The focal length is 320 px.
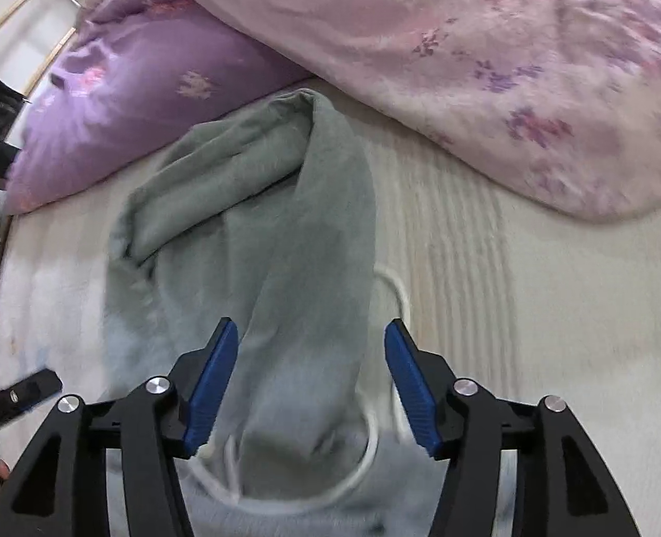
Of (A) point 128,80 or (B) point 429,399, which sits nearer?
(B) point 429,399

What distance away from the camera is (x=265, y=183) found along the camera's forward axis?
218mm

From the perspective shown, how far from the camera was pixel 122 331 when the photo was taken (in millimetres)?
246

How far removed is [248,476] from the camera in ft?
0.600

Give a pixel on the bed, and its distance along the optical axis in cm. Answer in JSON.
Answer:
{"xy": [542, 301], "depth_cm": 16.0}

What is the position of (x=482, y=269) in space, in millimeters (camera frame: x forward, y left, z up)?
(177, -91, -2)

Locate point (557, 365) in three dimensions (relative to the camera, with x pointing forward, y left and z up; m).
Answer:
(0.147, -0.134, -0.059)

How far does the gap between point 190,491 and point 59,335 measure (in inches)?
11.15

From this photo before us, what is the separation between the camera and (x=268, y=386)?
0.188m

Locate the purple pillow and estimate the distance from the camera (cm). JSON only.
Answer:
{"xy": [143, 89], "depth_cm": 25.2}

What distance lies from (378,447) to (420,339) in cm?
7.0

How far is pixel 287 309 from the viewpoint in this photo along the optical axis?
194 mm

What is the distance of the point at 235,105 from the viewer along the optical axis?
10.77 inches

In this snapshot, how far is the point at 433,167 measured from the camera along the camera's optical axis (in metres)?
0.201

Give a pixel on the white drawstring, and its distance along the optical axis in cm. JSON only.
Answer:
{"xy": [361, 468], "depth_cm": 16.7}

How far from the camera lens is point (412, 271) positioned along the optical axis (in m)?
0.191

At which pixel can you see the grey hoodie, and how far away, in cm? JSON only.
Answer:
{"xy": [288, 239], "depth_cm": 19.7}

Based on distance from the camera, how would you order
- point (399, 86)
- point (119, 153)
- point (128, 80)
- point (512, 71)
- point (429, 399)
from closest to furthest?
point (429, 399) < point (512, 71) < point (399, 86) < point (128, 80) < point (119, 153)

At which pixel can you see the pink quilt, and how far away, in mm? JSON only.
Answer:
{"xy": [464, 37], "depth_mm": 146}

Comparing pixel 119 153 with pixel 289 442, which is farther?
pixel 119 153

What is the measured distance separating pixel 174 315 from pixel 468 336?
219 millimetres

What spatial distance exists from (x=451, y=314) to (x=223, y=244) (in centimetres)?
17.0
